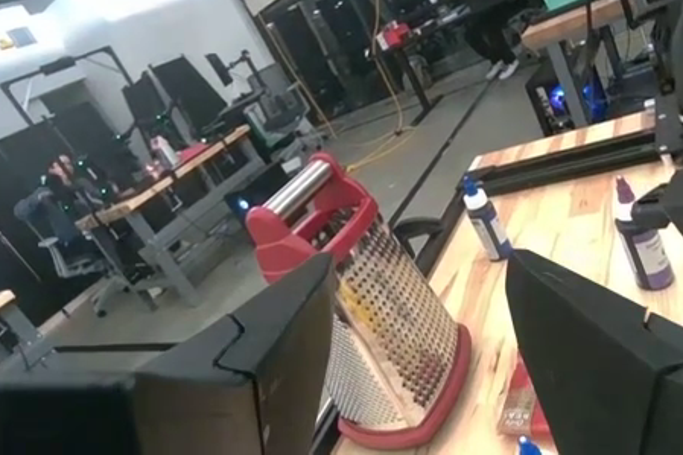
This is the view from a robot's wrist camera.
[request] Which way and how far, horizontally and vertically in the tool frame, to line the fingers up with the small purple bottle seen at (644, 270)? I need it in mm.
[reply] The in-plane displacement from the gripper axis to the small purple bottle seen at (644, 270) amounts to 242 millimetres right and 182 millimetres down.
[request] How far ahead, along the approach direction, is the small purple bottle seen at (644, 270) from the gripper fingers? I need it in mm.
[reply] The gripper's remaining advance to be level with the small purple bottle seen at (644, 270) is 321 millimetres.
